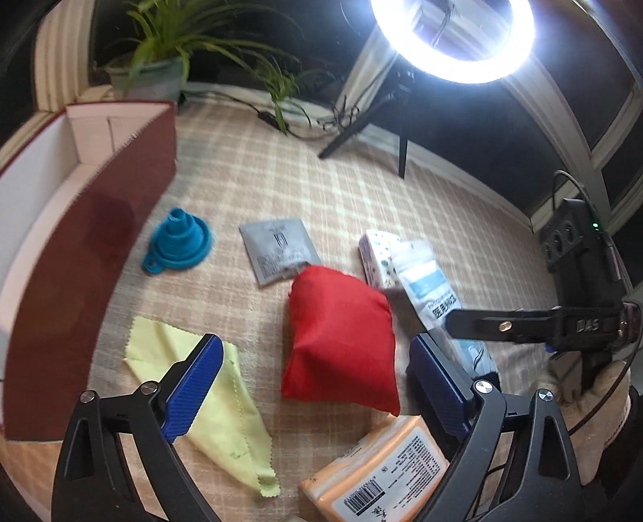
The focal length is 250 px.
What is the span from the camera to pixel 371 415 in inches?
7.75

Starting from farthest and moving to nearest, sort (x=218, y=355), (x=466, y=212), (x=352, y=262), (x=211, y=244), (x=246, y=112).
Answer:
(x=466, y=212), (x=246, y=112), (x=352, y=262), (x=211, y=244), (x=218, y=355)

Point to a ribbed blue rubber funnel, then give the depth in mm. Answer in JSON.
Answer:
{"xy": [181, 245], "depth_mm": 201}

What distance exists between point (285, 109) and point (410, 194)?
0.997 ft

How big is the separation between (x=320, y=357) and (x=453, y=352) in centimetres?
15.9

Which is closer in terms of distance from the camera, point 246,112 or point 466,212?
point 246,112

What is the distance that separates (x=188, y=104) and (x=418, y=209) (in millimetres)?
482

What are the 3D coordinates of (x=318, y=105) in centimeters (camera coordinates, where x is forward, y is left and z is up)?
(45.3, -0.3, 34.9)

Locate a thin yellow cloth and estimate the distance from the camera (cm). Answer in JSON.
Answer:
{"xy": [209, 406], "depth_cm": 15.9}

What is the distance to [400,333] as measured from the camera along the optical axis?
0.255 m

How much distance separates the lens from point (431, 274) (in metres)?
0.276

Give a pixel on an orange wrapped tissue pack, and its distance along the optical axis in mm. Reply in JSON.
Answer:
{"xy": [382, 470], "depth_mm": 132}

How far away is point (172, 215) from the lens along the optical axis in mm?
190

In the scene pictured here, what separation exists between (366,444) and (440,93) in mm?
640

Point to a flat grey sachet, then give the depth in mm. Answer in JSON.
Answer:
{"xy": [277, 249], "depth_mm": 249}

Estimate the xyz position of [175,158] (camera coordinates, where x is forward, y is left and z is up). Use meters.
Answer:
(0.236, 0.167, 0.128)

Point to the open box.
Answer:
(101, 241)

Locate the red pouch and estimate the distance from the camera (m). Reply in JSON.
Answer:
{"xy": [342, 341], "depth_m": 0.174}

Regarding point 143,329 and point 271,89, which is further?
point 271,89

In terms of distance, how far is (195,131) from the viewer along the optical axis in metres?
0.318

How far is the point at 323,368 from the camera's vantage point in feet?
0.527

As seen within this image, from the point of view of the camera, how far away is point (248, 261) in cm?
23.9

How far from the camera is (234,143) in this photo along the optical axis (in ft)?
1.088
